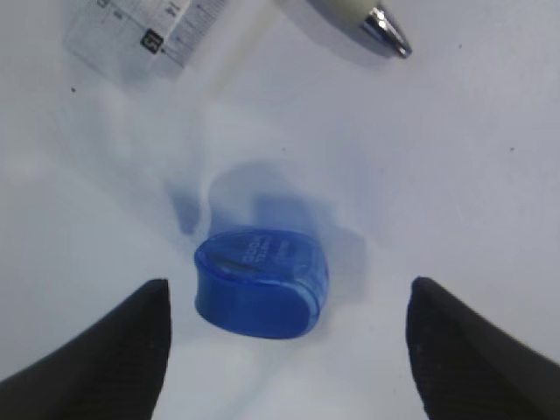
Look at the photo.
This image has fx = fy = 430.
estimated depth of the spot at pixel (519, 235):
140 millimetres
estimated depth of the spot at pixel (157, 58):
127 millimetres
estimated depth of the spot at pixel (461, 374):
88 millimetres
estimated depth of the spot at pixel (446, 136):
131 millimetres
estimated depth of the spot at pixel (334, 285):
149 millimetres
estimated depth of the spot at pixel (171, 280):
151 millimetres
